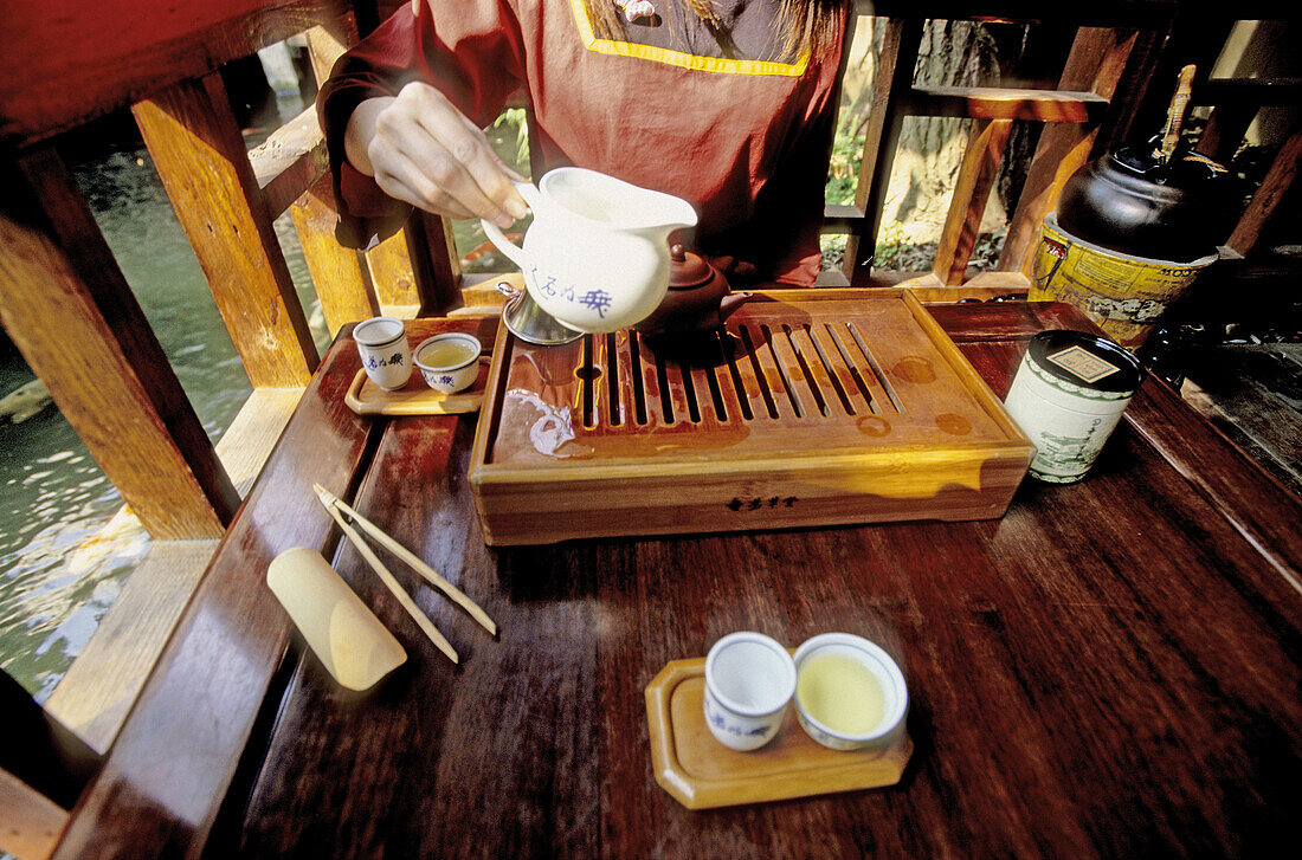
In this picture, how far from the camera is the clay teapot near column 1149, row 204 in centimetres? It's about 84.6 cm away.
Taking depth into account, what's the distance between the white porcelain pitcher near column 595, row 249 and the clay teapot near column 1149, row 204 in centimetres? approx 74.0 cm
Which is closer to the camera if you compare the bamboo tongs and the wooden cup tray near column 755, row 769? The wooden cup tray, I think.
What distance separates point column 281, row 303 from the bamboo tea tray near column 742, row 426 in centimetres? 53.8 cm
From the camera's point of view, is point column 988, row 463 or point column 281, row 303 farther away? Point column 281, row 303 lies farther out.
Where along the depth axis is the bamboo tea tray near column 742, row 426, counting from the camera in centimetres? I'd say 49.4 cm.
